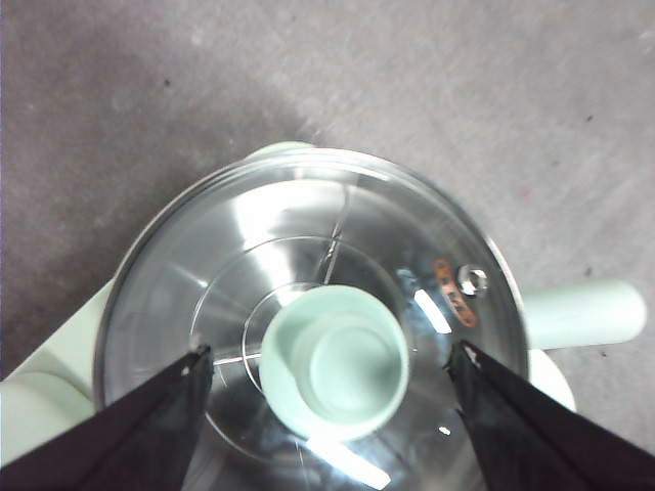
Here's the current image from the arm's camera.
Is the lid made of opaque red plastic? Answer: No, the lid is transparent and appears to be made of glass.
Tell me the distance from the viewpoint to the green knob at (338, 360). Answer: ~128 mm.
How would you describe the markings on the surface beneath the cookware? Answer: The surface is a mottled grey with scattered small dark specks.
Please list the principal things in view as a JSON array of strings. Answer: ["glass lid", "knob", "pan", "handle", "gripper fingers", "grey surface"]
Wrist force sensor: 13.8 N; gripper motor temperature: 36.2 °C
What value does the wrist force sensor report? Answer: 13.8 N
